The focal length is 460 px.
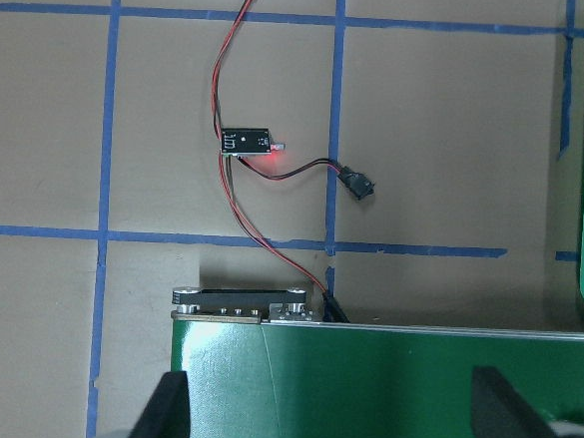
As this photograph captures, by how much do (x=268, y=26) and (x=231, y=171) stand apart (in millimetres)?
160

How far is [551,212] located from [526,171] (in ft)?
0.166

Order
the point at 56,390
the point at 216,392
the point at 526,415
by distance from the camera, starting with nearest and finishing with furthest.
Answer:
1. the point at 526,415
2. the point at 216,392
3. the point at 56,390

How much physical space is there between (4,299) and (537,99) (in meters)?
0.604

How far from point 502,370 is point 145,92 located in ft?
1.455

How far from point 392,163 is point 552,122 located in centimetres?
17.6

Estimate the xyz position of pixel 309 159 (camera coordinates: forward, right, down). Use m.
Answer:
(0.491, 0.019, -0.064)

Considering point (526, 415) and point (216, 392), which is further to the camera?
point (216, 392)

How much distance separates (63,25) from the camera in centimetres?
49.2

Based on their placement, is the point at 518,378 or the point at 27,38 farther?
the point at 27,38

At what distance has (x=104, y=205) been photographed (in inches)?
19.27

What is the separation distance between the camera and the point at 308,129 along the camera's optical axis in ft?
1.611

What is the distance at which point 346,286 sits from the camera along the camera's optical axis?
0.489 metres

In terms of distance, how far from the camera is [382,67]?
1.614 feet

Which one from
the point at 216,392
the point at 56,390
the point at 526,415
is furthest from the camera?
the point at 56,390

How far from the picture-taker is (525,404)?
12.1 centimetres

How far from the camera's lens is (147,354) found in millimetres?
487

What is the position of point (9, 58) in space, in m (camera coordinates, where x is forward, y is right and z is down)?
(0.491, -0.303, -0.172)

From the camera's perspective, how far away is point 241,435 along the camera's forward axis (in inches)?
16.20

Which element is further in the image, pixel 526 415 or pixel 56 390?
pixel 56 390

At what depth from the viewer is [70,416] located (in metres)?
0.487

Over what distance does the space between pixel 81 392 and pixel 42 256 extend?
0.488ft

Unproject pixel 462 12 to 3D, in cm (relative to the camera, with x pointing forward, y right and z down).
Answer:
(49.3, 18.2, -22.1)
